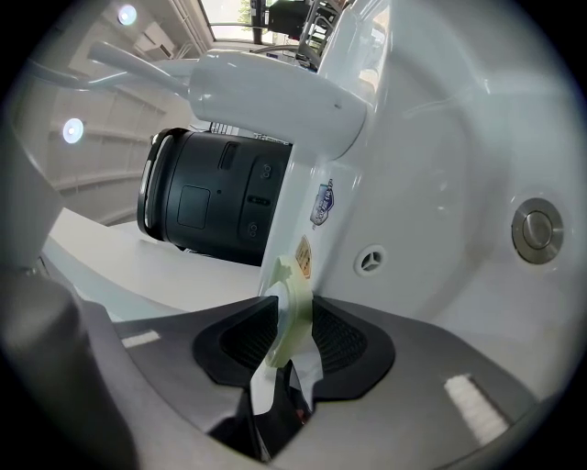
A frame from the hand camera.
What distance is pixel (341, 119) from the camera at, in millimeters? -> ~71mm
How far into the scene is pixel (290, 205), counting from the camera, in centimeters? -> ~15.7cm
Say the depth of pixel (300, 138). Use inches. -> ~3.4in
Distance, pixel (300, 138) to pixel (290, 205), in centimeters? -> ~7.9cm
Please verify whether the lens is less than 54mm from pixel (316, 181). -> no
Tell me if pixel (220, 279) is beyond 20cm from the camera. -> yes
